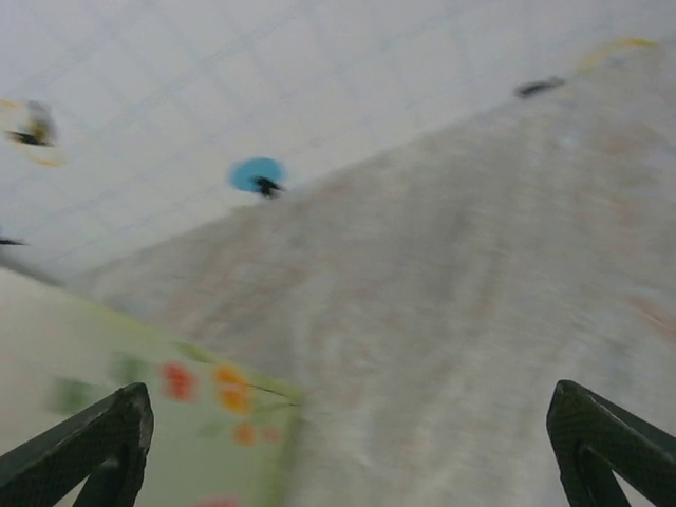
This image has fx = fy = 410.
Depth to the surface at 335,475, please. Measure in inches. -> Approx. 13.2 inches.
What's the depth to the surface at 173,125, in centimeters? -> Approx. 55.3 centimeters.
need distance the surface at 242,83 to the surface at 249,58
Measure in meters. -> Approx. 0.035 meters.
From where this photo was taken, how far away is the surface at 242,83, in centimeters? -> Approx. 50.4 centimeters.
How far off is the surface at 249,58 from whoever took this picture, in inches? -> Approx. 18.8 inches.
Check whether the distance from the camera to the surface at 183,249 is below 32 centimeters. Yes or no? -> No.
